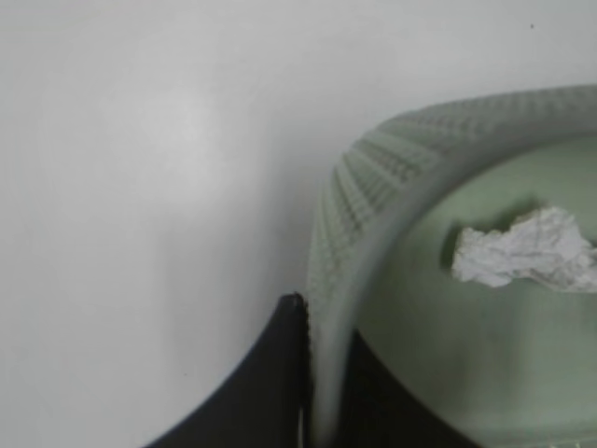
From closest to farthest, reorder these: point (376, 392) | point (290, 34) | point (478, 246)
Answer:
point (376, 392) → point (478, 246) → point (290, 34)

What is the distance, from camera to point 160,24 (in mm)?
196

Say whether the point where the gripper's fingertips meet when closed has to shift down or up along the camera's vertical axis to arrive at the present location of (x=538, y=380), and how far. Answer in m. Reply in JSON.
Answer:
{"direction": "down", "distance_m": 0.032}

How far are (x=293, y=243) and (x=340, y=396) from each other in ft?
0.47

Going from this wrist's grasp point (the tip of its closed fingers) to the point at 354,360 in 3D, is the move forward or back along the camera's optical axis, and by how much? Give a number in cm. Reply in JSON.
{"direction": "back", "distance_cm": 3.4}

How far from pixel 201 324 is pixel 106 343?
1.77 inches

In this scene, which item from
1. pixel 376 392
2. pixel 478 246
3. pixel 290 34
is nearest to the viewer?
pixel 376 392

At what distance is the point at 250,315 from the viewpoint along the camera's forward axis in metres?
0.23

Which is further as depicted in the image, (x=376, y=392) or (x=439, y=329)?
(x=439, y=329)

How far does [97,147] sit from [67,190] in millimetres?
24

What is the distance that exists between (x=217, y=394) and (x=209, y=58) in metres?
0.16

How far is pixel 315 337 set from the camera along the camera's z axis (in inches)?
4.03

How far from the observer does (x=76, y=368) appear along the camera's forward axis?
221 mm

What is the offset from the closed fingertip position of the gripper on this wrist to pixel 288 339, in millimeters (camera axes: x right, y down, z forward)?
(-5, -9, -26)

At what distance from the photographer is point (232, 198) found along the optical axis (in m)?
0.21

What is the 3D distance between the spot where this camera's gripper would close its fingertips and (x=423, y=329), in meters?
0.07

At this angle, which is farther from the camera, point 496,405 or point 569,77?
point 569,77

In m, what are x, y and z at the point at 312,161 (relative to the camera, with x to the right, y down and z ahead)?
(0.007, -0.022, 0.213)

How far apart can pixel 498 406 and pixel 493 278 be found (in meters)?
0.05

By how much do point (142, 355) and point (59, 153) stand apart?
3.99 inches

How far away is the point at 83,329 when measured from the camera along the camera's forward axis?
218 mm

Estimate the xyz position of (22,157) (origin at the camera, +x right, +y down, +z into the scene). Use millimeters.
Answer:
(-119, -22, 201)

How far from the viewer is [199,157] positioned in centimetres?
20.7

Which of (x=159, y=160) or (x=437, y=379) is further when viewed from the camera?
(x=159, y=160)

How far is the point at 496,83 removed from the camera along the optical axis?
212mm

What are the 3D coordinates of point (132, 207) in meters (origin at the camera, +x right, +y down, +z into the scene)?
(-0.075, -0.001, 0.209)

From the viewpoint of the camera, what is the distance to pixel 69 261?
21.1cm
